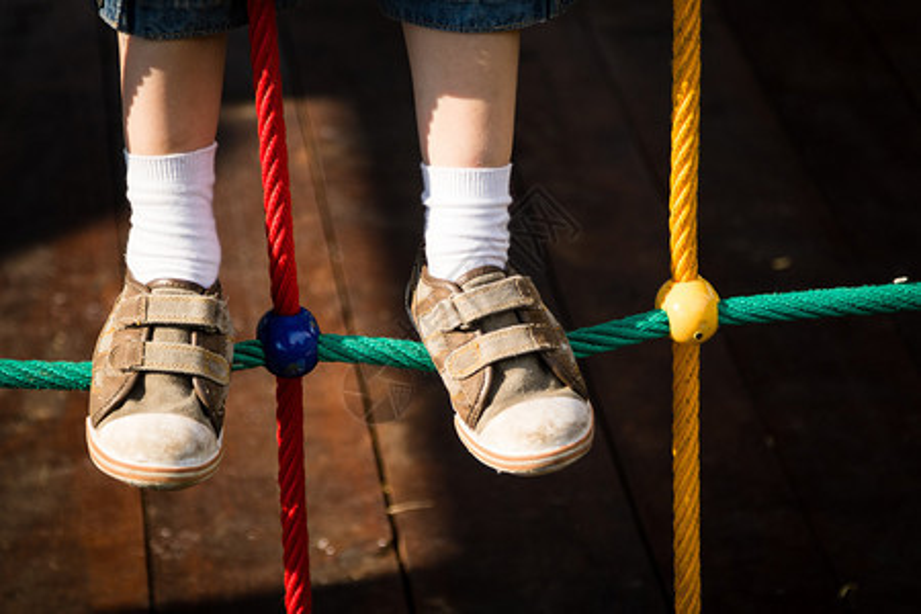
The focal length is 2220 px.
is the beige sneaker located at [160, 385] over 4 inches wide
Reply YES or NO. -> NO.
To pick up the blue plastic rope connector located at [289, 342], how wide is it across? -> Side to side, the width of the blue plastic rope connector located at [289, 342] is about 1.4 inches.
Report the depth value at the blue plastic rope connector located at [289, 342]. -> Relative to the camera, the blue plastic rope connector located at [289, 342] sits at a depth of 46.1 inches.
